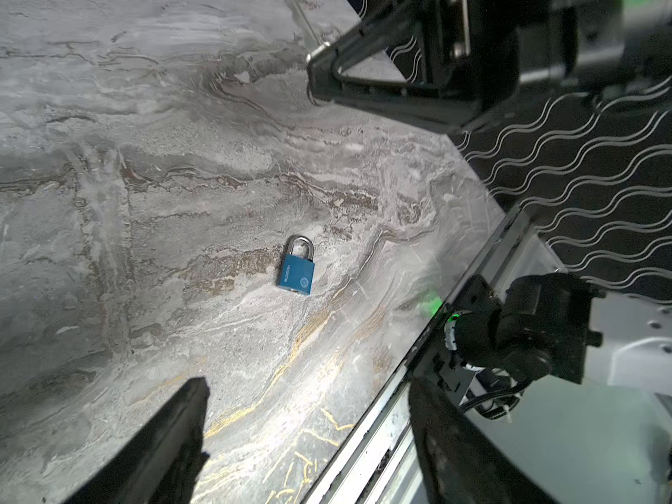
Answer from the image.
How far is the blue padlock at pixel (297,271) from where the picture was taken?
31.1 cm
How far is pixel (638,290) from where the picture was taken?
50.1 cm
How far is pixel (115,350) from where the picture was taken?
23.0 cm
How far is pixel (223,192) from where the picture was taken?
30.8 cm
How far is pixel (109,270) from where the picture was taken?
24.0 cm
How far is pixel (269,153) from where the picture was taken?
34.8 cm
